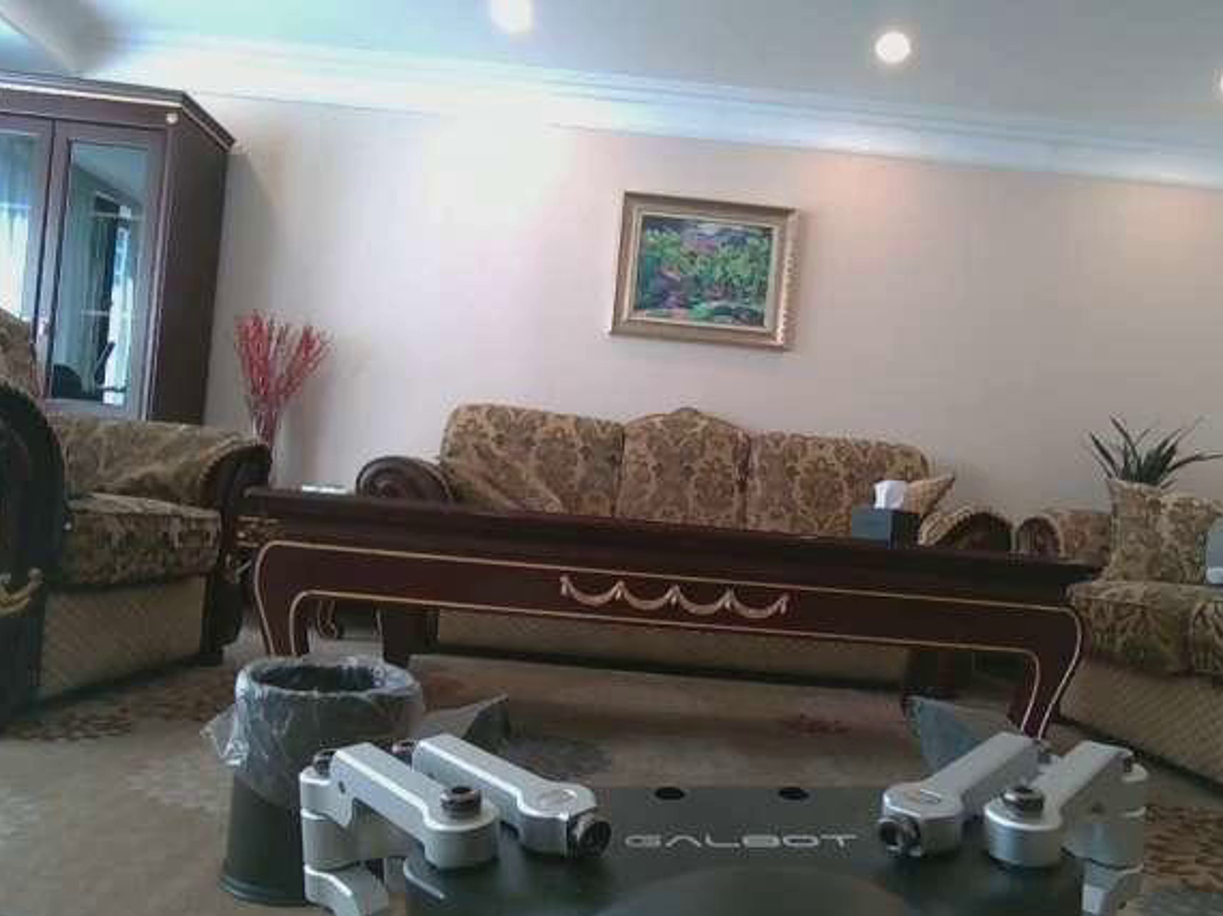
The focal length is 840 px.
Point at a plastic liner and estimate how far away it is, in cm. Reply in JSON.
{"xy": [301, 706], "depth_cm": 100.5}
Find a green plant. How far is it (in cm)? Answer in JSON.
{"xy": [1131, 460], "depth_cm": 368.9}
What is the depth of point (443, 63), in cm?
372.5
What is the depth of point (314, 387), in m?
3.74
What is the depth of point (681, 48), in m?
3.51
